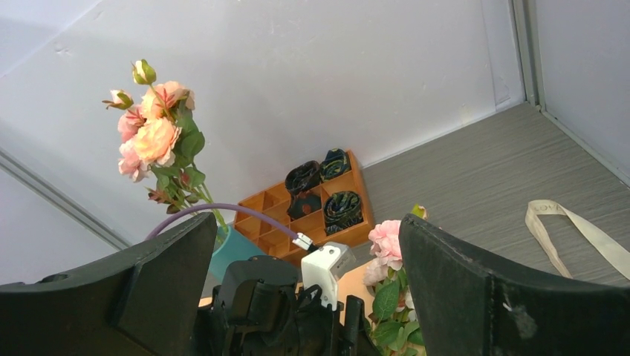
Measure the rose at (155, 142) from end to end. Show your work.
Physical span ≈ 6.1 cm
Opposite edges: (151, 163), (161, 118)
Apparent span = sqrt((161 - 151)^2 + (163 - 118)^2) = 46 px
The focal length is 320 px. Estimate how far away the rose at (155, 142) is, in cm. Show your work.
Depth = focal length * physical span / apparent span = 320 * 6.1 / 46 = 42.4 cm
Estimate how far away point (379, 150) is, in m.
0.80
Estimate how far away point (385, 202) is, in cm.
67.7
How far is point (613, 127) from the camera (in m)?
0.48
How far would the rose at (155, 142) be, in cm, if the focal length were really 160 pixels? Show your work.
Depth = focal length * physical span / apparent span = 160 * 6.1 / 46 = 21.2 cm
